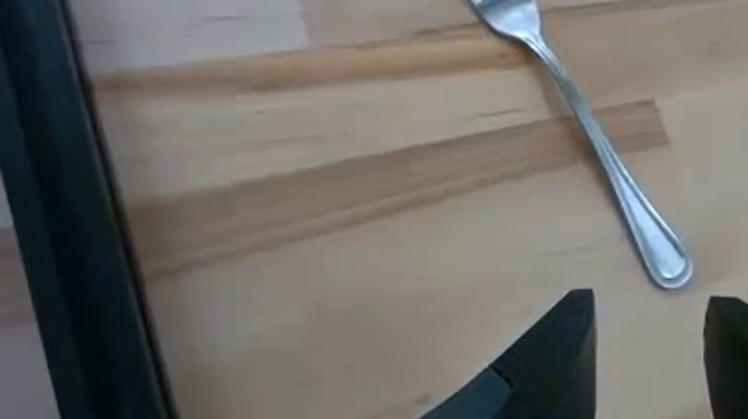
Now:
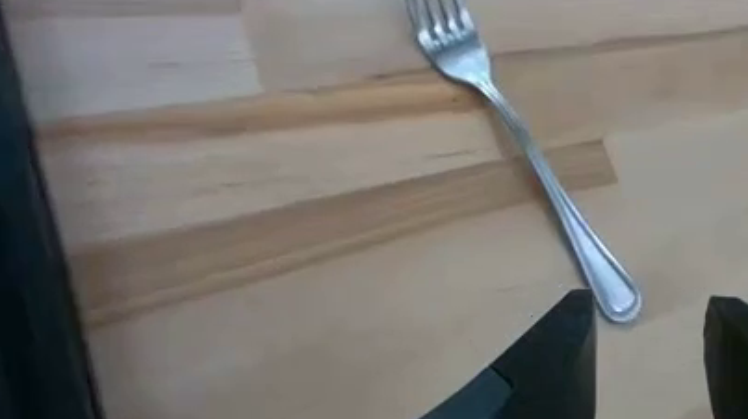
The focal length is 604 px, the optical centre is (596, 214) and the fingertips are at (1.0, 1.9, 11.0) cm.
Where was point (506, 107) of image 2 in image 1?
[556, 65]
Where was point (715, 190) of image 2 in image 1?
out of view
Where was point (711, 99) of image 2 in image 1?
out of view
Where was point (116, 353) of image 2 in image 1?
[172, 306]
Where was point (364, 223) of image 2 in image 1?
[411, 182]
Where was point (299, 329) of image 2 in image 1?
[347, 288]
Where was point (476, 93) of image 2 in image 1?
[525, 49]
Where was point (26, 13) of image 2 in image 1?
out of view
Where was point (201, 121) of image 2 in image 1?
[249, 76]
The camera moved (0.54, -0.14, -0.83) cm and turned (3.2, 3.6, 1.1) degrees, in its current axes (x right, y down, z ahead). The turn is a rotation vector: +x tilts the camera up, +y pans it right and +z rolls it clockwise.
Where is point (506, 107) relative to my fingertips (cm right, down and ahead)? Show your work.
Match in image 1: (556, 65)
Lens distortion: small
Without the rotation = (556, 65) rotated by (-3.2, -3.6, -1.1) degrees = (516, 101)
Disparity in x = 516 - 506 = 10 px
Pixels from centre = 516 - 596 = -80 px
Depth = (focal length * move right - pixels from centre * move ahead) / disparity = (604 * 0.54 - (-80) * (-0.83)) / 10 = (326.16 - 66.4) / 10 = 259.76 / 10 = 26.0 cm
Right of the camera = (x - centre x) * depth / focal length = (506 - 596) * 26.0 / 604 = -3.9 cm
Down from the camera = (y - centre y) * depth / focal length = (107 - 214) * 26.0 / 604 = -4.6 cm
Offset = (right, down, depth) - fingertips = (-3.9, -4.6, 26.0) - (1.0, 1.9, 11.0) = (-4.9, -6.5, 15.0) cm
Between the fingers? no
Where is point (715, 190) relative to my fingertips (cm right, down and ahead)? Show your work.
Match in image 1: out of view, so can't triangulate
Depth by eye ~ 29.2 cm
Right of the camera = (x - centre x) * depth / focal length = (715 - 596) * 29.2 / 604 = 5.8 cm
Down from the camera = (y - centre y) * depth / focal length = (190 - 214) * 29.2 / 604 = -1.2 cm
Offset = (right, down, depth) - fingertips = (5.8, -1.2, 29.2) - (1.0, 1.9, 11.0) = (4.8, -3.1, 18.2) cm
Between the fingers? no
